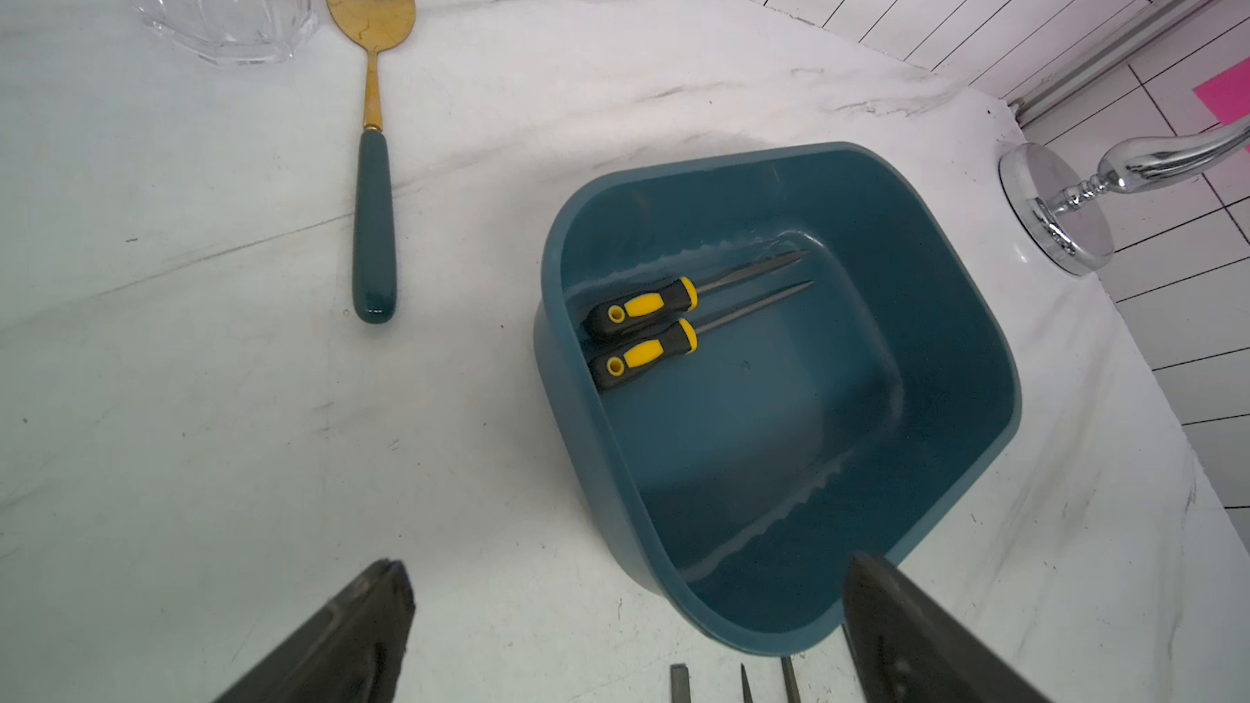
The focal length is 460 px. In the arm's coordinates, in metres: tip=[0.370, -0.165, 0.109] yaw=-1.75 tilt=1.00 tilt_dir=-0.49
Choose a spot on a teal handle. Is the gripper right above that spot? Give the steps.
Teal handle: at (372, 223)
Spot straight below the gripper: (504, 570)
Error right in the picture ≈ -0.068 m
Error up in the picture ≈ 0.119 m
Picture right, in the arm's axes = (cos(yaw), sin(yaw)) = (cos(-1.75), sin(-1.75)) = (-0.178, -0.984)
Picture up, in the arm's axes = (-sin(yaw), cos(yaw)) = (0.984, -0.178)
Move = error right × picture right + error up × picture up = -0.068 × (-0.178, -0.984) + 0.119 × (0.984, -0.178) = (0.129, 0.046) m
Target = tip + move = (0.370, -0.165) + (0.129, 0.046) = (0.499, -0.119) m
Distance to move = √(0.129² + 0.046²) = 0.137 m
Lined up (within 0.02 m)? 0.137 ≥ 0.02, so no
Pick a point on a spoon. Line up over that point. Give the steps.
Spoon: at (372, 5)
Spot straight below the gripper: (504, 570)
Error right in the picture ≈ -0.091 m
Error up in the picture ≈ 0.228 m
Picture right, in the arm's axes = (cos(yaw), sin(yaw)) = (cos(-1.75), sin(-1.75)) = (-0.178, -0.984)
Picture up, in the arm's axes = (-sin(yaw), cos(yaw)) = (0.984, -0.178)
Move = error right × picture right + error up × picture up = -0.091 × (-0.178, -0.984) + 0.228 × (0.984, -0.178) = (0.241, 0.049) m
Target = tip + move = (0.370, -0.165) + (0.241, 0.049) = (0.611, -0.116) m
Distance to move = √(0.241² + 0.049²) = 0.246 m
Lined up before the move (within 0.02 m)? 0.246 ≥ 0.02, so no
